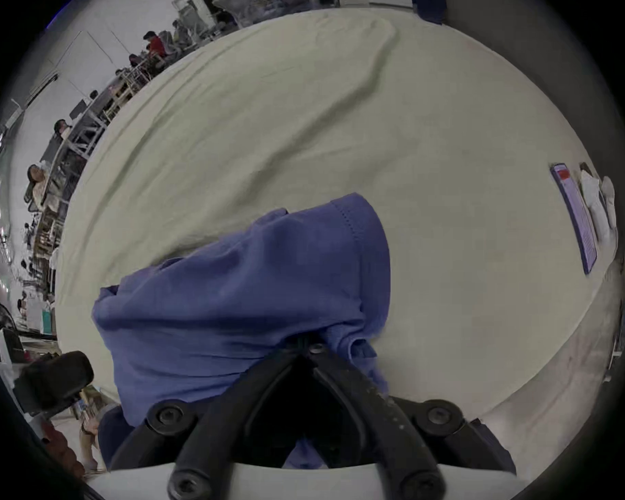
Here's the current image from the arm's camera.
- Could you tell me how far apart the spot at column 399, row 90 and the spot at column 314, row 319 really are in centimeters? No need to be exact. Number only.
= 26
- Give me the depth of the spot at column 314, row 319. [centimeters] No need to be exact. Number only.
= 14
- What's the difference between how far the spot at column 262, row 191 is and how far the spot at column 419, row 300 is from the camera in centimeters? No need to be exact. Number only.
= 4
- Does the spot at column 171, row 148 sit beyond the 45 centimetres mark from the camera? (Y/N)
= N
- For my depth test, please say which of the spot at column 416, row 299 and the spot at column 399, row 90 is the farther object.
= spot at column 399, row 90
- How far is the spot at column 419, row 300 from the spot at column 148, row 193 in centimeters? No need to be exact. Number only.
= 32
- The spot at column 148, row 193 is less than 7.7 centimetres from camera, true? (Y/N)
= N
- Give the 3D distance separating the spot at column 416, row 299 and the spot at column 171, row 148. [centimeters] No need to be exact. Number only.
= 34
